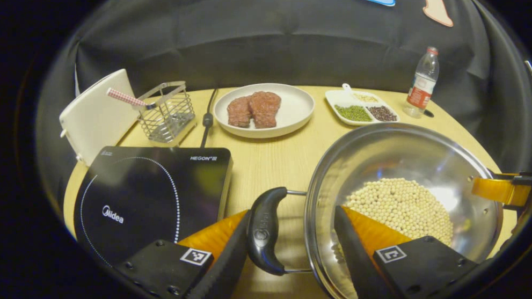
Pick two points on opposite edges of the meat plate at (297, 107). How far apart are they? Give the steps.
True size ~ 21.5 cm
Opposite edges: (213, 110), (313, 110)
Size in pixels = 313 - 213 = 100 px
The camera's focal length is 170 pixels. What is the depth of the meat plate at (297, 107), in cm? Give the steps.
Depth = focal length * true size / size in pixels = 170 * 21.5 / 100 = 36.5 cm
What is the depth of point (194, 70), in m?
0.435
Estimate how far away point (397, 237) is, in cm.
7.9
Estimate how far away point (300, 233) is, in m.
0.170
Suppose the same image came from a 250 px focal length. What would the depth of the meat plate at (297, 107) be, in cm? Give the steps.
Depth = focal length * true size / size in pixels = 250 * 21.5 / 100 = 53.8 cm
